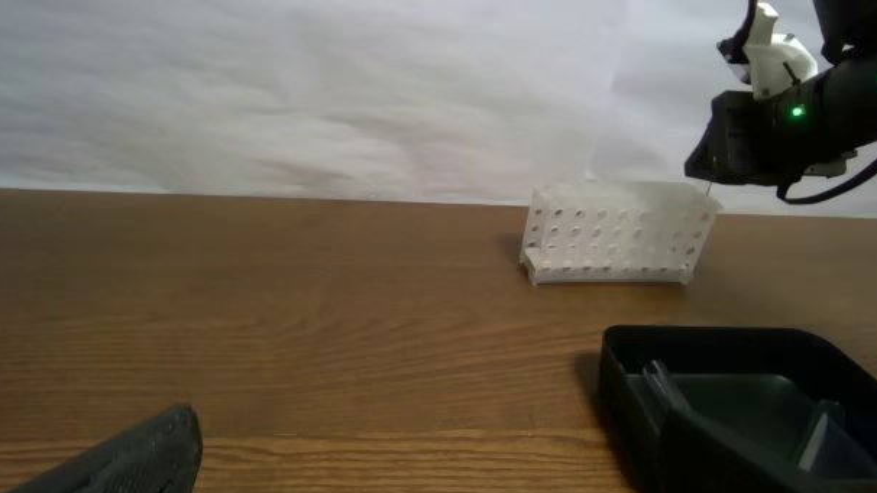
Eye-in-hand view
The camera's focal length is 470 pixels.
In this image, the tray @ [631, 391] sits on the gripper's right.
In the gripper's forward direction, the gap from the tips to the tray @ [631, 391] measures 0.162 meters.
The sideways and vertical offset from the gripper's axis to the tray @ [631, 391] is 0.126 meters right and 0.131 meters down.
